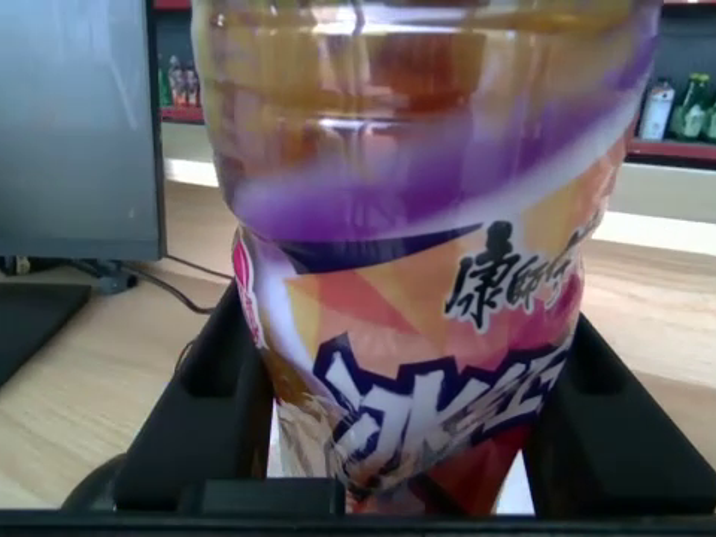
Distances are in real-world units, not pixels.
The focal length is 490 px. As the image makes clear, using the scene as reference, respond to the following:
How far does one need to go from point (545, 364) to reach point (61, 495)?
34.0cm

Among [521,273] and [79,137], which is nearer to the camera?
[521,273]

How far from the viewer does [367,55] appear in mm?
52

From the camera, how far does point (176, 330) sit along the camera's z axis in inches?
18.24

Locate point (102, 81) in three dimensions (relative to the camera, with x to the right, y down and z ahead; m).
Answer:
(-0.184, -0.135, 0.345)

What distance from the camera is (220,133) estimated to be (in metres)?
0.07

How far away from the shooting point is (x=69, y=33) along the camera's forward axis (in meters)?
0.34

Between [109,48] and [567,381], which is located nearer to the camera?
[567,381]

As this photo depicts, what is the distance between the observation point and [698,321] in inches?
14.87

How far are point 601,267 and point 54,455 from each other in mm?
427

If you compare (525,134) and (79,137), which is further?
(79,137)

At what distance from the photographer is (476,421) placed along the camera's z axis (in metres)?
0.08

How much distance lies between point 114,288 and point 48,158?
0.614 ft

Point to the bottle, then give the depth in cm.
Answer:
(427, 255), 6.1 cm

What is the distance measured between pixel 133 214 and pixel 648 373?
0.44m

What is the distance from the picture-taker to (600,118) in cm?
5.9

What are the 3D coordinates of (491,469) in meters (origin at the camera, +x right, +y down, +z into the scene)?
(0.024, 0.036, 0.086)

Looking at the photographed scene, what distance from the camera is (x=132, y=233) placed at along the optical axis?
36.9cm
